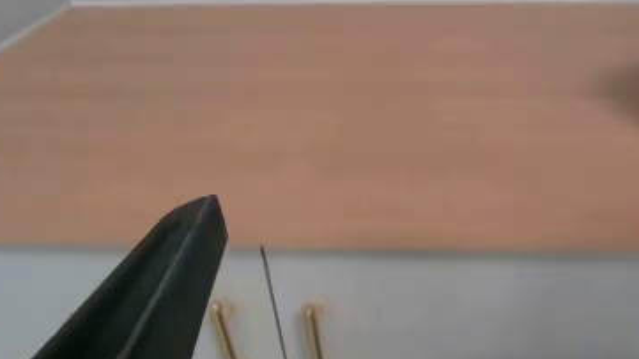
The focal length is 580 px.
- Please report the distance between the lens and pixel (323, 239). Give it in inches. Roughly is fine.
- 17 inches
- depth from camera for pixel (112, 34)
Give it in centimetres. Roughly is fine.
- 90 centimetres
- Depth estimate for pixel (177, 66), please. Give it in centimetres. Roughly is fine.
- 77 centimetres
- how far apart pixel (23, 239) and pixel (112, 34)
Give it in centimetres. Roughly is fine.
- 49 centimetres
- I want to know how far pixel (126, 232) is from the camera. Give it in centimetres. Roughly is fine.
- 47 centimetres
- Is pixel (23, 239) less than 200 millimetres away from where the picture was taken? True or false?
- false
